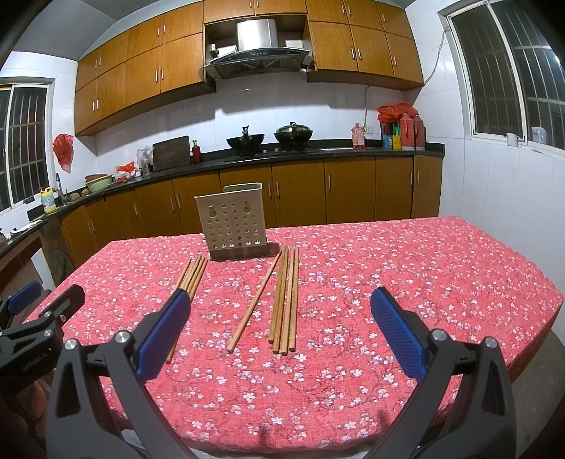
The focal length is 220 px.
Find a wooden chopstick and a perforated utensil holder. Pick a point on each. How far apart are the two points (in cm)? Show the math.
Wooden chopstick: pixel (232, 345), depth ≈ 24.0 cm
Perforated utensil holder: pixel (232, 217), depth ≈ 42.3 cm
Offset across the image ≈ 17.2 cm
Depth offset = 42.3 - 24.0 = 18.3 cm
Total distance = √(offset across the image² + depth offset²) = √(17.2² + 18.3²) = 25.1 cm
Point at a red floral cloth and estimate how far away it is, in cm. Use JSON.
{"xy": [336, 392], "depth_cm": 17.2}
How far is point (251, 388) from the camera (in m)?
0.184
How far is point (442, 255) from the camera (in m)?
0.377
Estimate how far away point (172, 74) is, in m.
1.317
